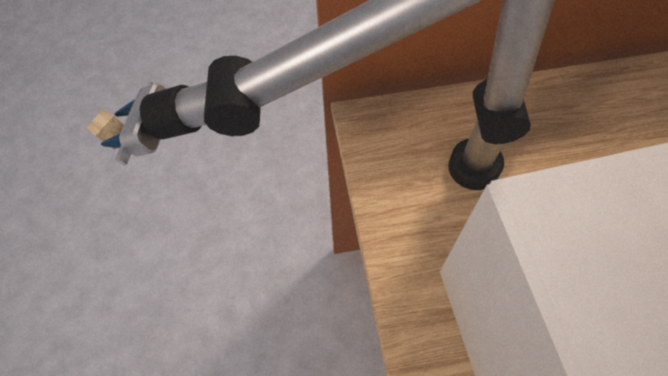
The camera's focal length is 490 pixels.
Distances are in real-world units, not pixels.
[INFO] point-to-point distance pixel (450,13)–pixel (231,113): 26.1 centimetres
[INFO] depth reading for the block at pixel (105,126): 66.4 centimetres
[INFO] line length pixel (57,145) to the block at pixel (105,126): 149.7 centimetres
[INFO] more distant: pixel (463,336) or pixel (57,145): Pixel (57,145)
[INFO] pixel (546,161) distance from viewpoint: 83.8 centimetres
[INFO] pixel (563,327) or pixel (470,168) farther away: Pixel (470,168)
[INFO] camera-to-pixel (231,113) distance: 56.2 centimetres
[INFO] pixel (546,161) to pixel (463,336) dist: 34.3 centimetres
